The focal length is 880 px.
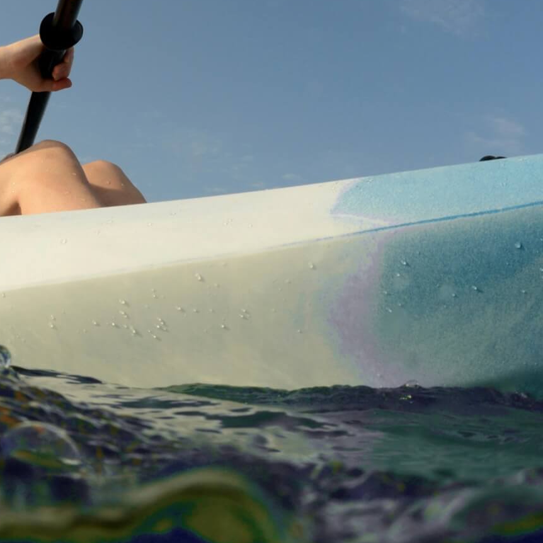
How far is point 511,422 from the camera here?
102 cm

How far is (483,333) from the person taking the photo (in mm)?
1076

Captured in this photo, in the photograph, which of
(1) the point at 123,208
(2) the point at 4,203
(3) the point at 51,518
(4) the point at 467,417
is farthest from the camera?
(2) the point at 4,203

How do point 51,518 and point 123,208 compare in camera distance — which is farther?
point 123,208

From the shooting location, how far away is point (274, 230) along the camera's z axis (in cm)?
112

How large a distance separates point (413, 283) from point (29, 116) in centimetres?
133

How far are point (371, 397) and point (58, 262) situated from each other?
43 centimetres

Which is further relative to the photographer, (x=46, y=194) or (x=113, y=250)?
(x=46, y=194)

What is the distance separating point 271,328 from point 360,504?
28 cm

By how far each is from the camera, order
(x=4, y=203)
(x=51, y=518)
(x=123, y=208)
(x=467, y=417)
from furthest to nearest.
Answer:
(x=4, y=203) → (x=123, y=208) → (x=467, y=417) → (x=51, y=518)

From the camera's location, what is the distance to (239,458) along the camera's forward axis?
35.2 inches

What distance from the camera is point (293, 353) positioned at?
108 cm

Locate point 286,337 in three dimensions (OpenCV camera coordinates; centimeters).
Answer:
(2, 8, 108)

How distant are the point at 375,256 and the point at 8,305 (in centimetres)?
47

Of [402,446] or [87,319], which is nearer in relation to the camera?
[402,446]

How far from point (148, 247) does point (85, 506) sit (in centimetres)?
39

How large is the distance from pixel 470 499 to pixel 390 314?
26 cm

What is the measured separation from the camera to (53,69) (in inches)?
70.9

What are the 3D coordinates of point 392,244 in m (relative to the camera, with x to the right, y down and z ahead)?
(0.15, -0.03, 1.09)

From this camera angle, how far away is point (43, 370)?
109cm

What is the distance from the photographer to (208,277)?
1.09 m

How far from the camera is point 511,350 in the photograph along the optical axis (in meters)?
1.08

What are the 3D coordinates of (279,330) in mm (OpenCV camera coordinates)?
(9, 70, 1081)
